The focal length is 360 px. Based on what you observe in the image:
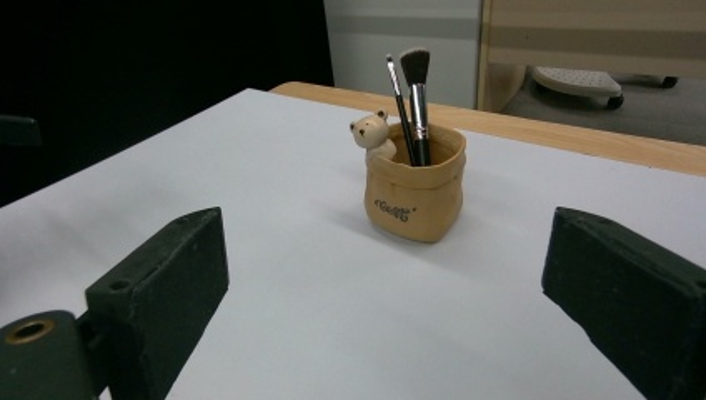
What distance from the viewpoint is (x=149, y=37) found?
43.41 inches

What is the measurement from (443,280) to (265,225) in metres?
0.176

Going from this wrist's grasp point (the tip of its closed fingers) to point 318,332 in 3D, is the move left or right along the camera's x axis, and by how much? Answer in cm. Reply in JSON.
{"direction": "left", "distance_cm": 3.2}

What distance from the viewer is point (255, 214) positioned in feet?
1.204

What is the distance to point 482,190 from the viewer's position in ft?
1.135

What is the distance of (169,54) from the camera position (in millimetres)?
1162

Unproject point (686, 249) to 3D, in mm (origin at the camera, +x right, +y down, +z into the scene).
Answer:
(243, 36, 261)

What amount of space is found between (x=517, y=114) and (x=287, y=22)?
3.686 feet

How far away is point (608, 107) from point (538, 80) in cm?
33.5

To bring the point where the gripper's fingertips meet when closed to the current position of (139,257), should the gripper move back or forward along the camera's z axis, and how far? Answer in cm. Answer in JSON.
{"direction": "back", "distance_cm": 4.4}

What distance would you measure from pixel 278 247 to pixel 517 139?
31.6 centimetres

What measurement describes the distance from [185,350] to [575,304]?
89 mm

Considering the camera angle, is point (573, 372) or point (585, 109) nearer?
point (573, 372)

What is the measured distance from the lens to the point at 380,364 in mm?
226

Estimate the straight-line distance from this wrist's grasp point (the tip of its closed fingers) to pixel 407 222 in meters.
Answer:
0.180

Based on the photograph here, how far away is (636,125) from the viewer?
1492 millimetres

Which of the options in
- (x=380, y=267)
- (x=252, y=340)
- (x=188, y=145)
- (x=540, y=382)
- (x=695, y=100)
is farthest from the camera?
(x=695, y=100)

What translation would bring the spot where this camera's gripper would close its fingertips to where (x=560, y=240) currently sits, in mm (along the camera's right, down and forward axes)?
(43, 4, -23)

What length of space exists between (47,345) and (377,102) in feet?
1.879

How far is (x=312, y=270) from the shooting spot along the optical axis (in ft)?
0.969

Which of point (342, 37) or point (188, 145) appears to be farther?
point (342, 37)

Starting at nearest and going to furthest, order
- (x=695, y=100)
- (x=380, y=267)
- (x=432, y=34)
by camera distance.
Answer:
(x=380, y=267), (x=432, y=34), (x=695, y=100)

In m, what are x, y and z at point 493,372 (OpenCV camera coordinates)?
(0.083, 0.102, 0.212)

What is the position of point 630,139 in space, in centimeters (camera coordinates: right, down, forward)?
(31.9, -6.9, 41.2)

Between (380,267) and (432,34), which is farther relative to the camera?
(432,34)

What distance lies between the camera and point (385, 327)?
24.5 cm

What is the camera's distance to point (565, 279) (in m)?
0.089
